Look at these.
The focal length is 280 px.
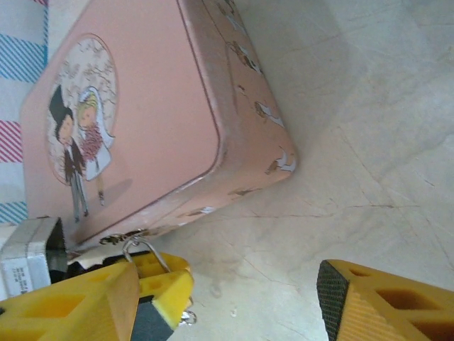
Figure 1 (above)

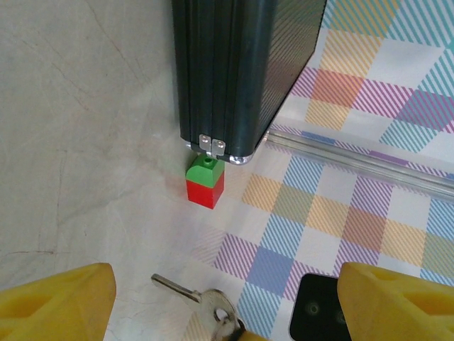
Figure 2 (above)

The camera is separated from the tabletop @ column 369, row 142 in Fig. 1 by 170 millimeters.
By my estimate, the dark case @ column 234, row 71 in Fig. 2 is 174 millimeters from the camera.
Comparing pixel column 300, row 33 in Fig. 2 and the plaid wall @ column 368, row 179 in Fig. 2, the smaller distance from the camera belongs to pixel column 300, row 33 in Fig. 2.
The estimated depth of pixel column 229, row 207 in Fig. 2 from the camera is 568 millimeters.
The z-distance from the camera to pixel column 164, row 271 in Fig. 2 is 332 millimeters.
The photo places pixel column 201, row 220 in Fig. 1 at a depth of 271 millimeters.
